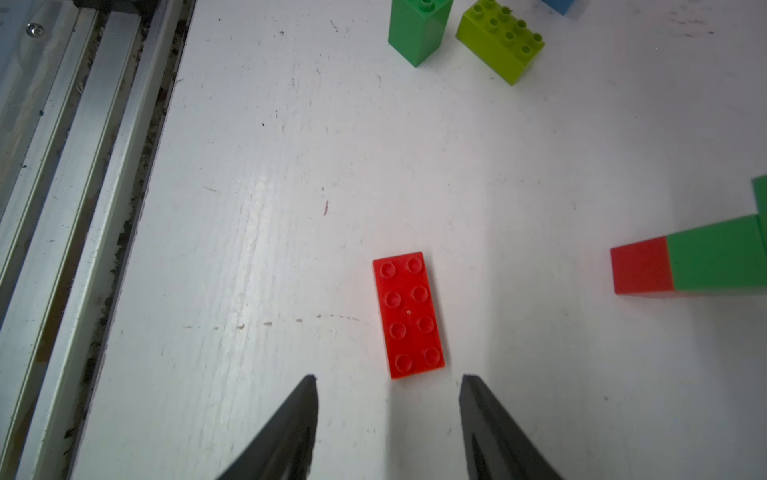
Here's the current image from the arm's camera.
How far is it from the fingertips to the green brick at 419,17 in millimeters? 216mm
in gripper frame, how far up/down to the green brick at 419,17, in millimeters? up by 133mm
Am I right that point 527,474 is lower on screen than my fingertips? yes
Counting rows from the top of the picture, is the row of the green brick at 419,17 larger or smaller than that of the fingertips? smaller
